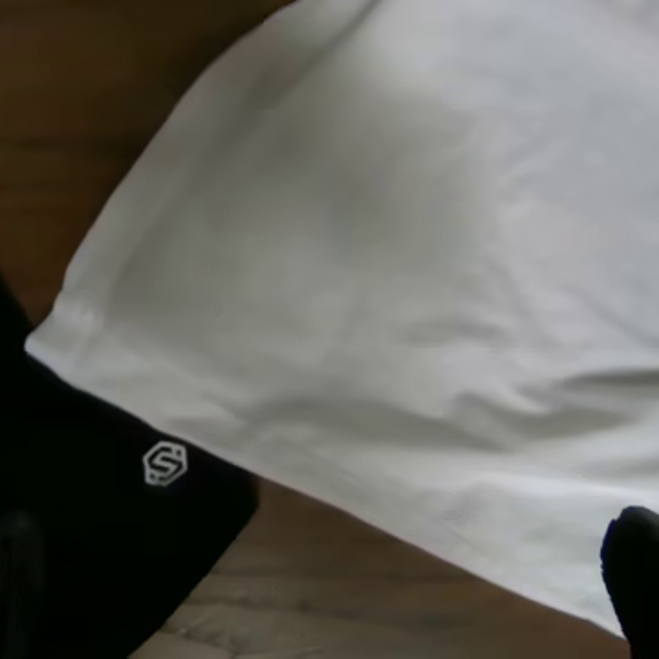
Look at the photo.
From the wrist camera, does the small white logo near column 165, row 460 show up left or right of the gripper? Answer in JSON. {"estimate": "left"}
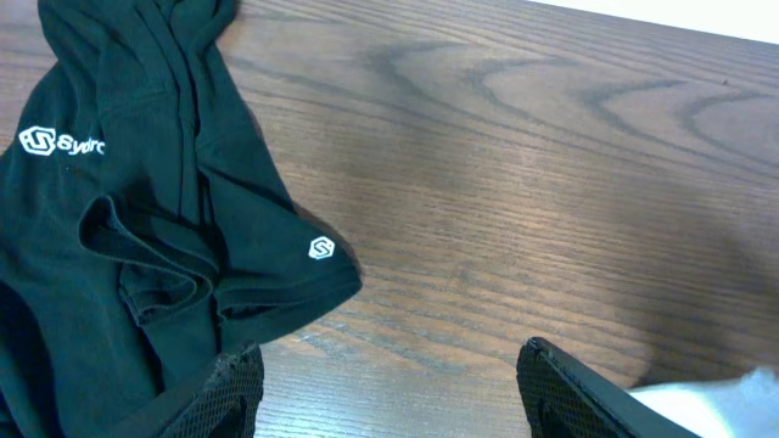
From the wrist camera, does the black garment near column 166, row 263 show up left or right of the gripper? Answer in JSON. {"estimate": "left"}
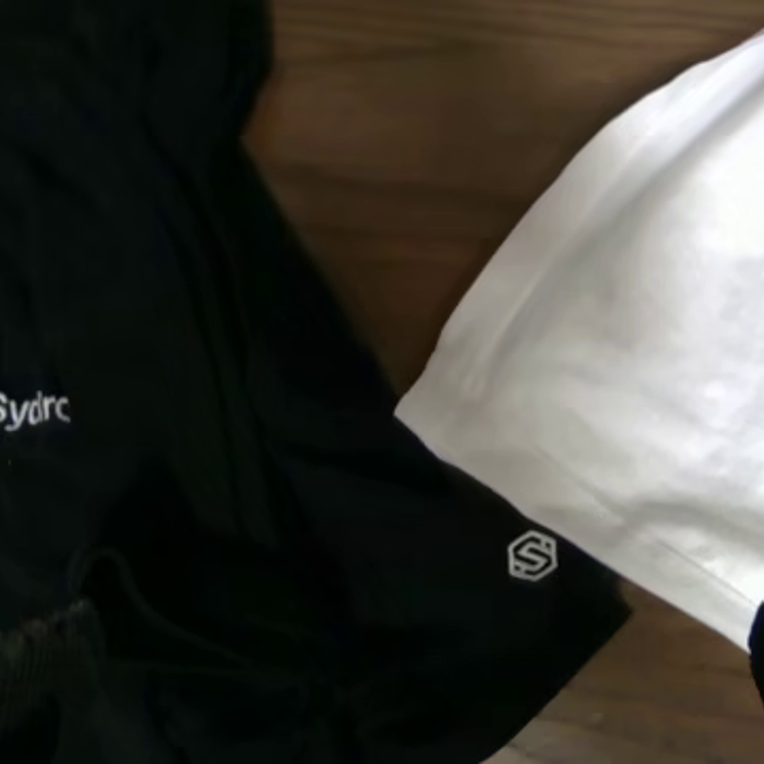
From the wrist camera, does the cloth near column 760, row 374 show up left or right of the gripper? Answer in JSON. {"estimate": "right"}
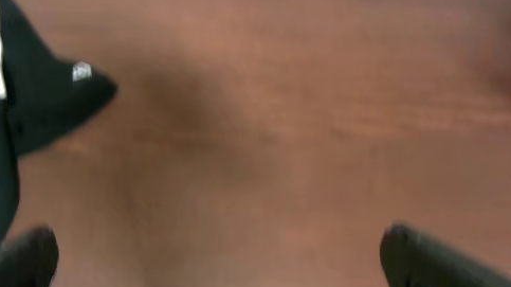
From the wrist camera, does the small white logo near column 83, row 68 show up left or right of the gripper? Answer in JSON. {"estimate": "left"}
